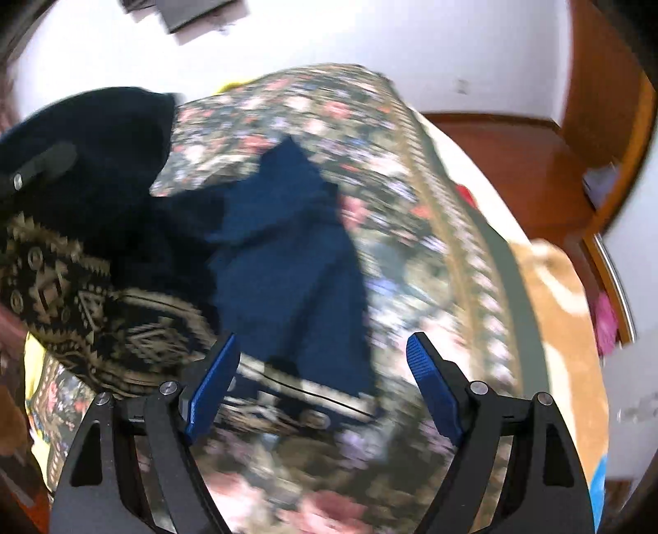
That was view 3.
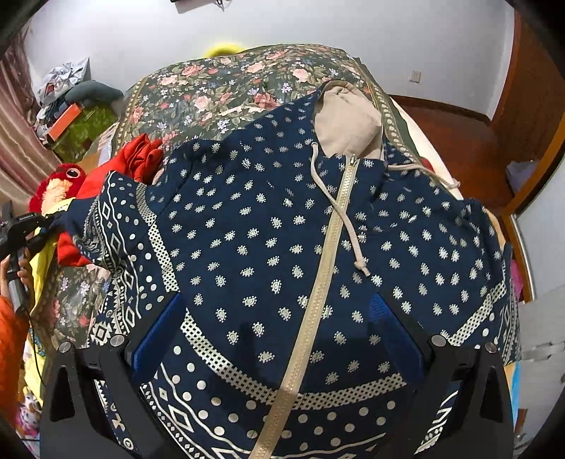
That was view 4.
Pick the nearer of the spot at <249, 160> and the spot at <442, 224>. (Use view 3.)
Pretty sure it's the spot at <442, 224>.
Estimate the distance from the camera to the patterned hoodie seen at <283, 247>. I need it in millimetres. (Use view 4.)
Roughly 208 millimetres.
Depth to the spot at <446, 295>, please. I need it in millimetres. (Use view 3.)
It's roughly 181 millimetres from the lens.
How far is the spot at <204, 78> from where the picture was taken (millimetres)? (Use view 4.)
The camera is 478 millimetres from the spot at <204, 78>.
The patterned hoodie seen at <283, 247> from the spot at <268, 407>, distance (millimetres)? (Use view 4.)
Around 145 millimetres, point to point.
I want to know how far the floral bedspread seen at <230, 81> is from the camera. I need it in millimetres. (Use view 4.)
The floral bedspread seen at <230, 81> sits about 455 millimetres away.
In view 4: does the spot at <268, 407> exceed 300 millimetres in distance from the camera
no
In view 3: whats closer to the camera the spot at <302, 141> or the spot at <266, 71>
The spot at <302, 141> is nearer.
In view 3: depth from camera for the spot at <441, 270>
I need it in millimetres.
That's 197 millimetres.
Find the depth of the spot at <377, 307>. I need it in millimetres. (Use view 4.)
102 millimetres.
